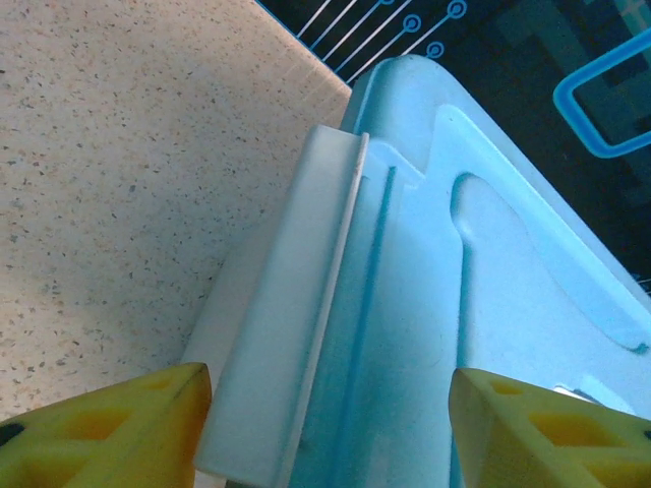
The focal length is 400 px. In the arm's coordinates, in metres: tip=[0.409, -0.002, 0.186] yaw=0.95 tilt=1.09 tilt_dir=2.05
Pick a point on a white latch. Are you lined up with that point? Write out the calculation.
White latch: pixel (275, 305)
Going straight down, the gripper lands at: (330, 388)
Error right in the picture ~ -0.022 m
Error up in the picture ~ 0.015 m
Picture right, in the arm's axes = (cos(yaw), sin(yaw)) = (cos(0.95), sin(0.95)) = (0.582, 0.813)
Picture up, in the arm's axes = (-sin(yaw), cos(yaw)) = (-0.813, 0.582)
Move = error right * picture right + error up * picture up = -0.022 * (0.582, 0.813) + 0.015 * (-0.813, 0.582) = (-0.025, -0.009) m
New position = tip + move = (0.409, -0.002) + (-0.025, -0.009) = (0.384, -0.011) m
Distance to move = sqrt((-0.025)**2 + (-0.009)**2) = 0.027 m
Lined up (within 0.02 m)? 0.027 >= 0.02, so no
